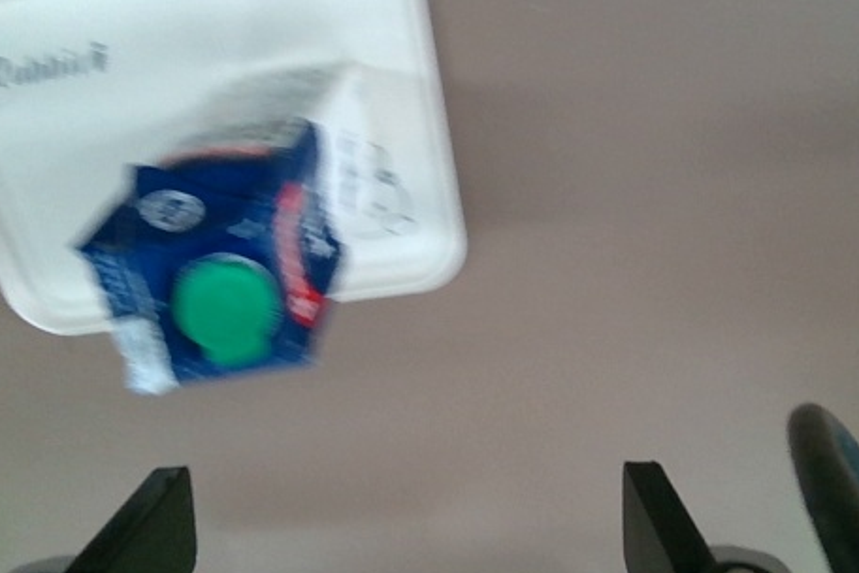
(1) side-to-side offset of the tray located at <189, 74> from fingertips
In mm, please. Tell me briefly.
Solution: Something like 142 mm left.
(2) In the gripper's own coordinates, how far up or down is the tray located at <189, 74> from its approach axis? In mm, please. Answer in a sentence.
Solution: The gripper should go 108 mm up.
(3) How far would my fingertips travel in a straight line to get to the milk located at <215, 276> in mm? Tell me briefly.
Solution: 115 mm away.
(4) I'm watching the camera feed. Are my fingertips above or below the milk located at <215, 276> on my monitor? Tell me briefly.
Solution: In the shot, the fingertips are below the milk located at <215, 276>.
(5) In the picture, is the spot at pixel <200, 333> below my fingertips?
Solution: No.
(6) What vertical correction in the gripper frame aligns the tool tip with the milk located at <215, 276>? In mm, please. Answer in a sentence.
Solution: It's 28 mm up.
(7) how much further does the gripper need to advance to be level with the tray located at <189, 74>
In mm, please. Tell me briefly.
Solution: Around 275 mm forward.
